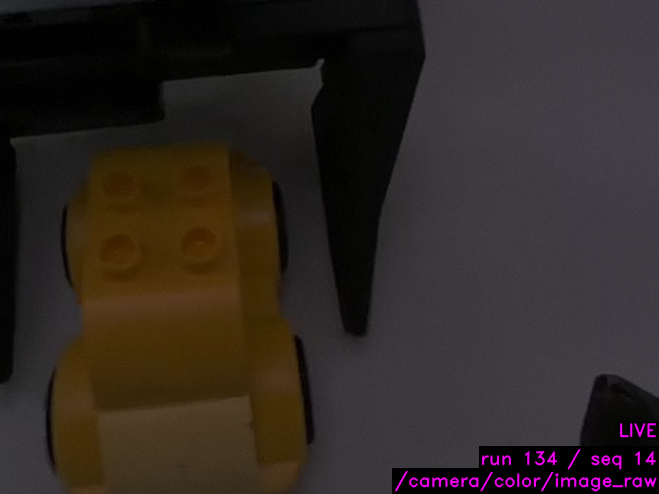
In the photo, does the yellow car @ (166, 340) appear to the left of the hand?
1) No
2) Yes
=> 2)
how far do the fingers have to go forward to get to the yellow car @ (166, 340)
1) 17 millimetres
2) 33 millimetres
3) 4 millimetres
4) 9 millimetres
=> 2)
